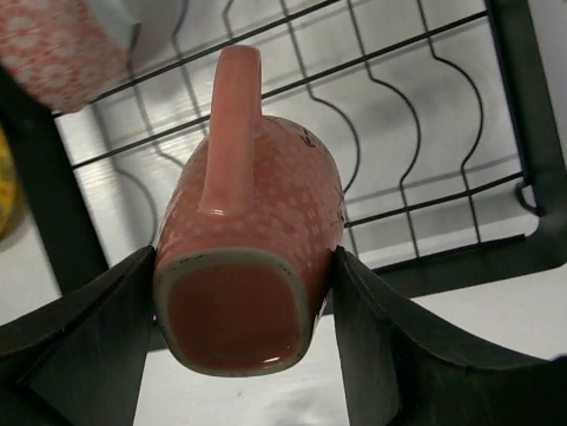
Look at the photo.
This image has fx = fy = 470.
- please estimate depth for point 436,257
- 0.298 meters
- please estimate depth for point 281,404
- 0.352 meters
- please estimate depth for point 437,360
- 0.065 meters
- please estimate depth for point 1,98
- 0.262 meters
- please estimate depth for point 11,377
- 0.061 meters
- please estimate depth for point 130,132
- 0.313 meters
